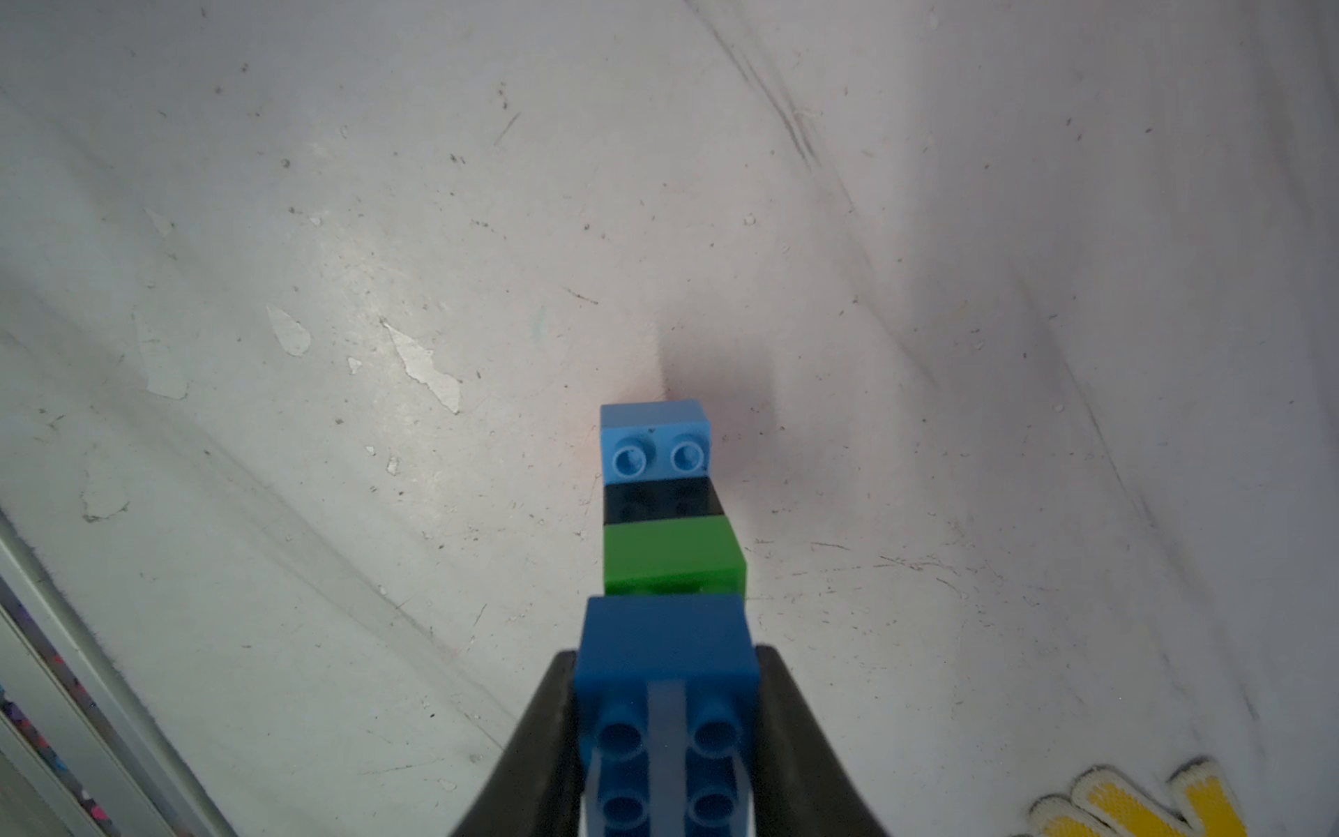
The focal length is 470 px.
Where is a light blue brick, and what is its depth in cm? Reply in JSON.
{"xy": [653, 437], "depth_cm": 13.2}
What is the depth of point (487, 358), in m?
0.18
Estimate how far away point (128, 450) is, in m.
0.17
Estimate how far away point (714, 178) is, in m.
0.17
